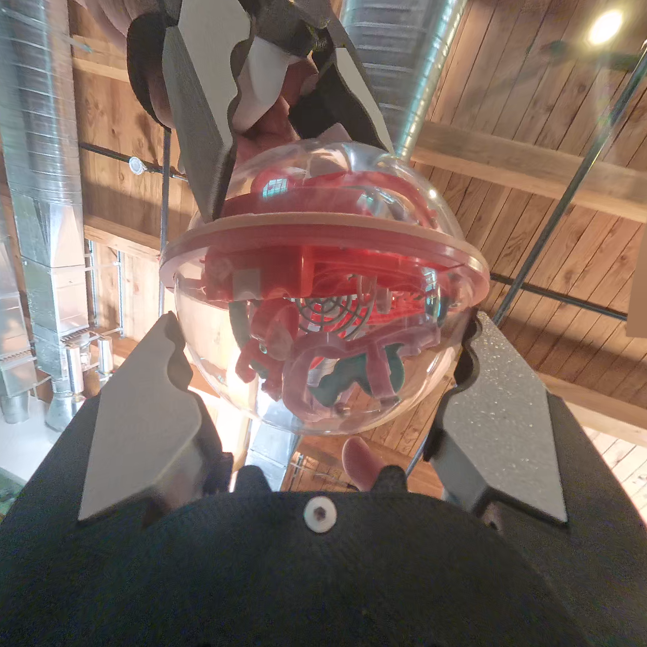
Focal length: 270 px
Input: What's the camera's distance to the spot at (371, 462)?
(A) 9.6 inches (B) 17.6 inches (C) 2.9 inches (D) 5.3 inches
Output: (D) 5.3 inches
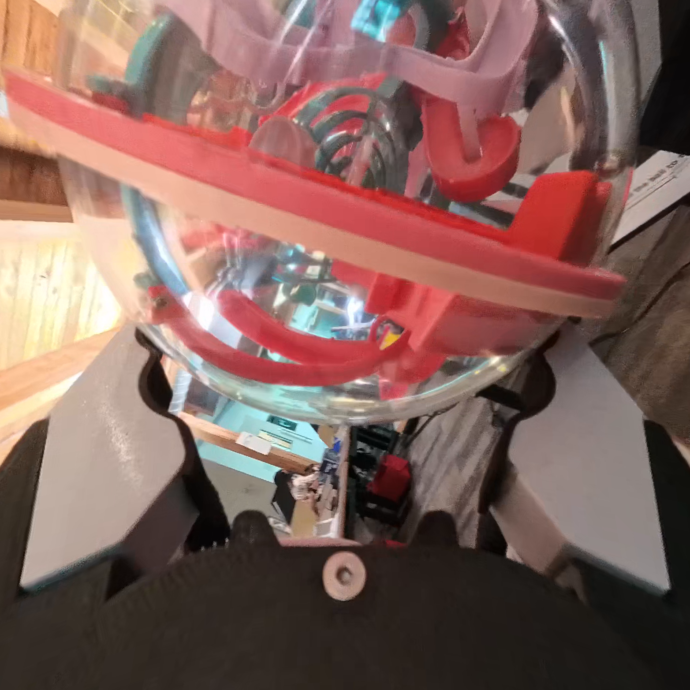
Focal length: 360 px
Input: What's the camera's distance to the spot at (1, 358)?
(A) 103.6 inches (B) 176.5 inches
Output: (A) 103.6 inches
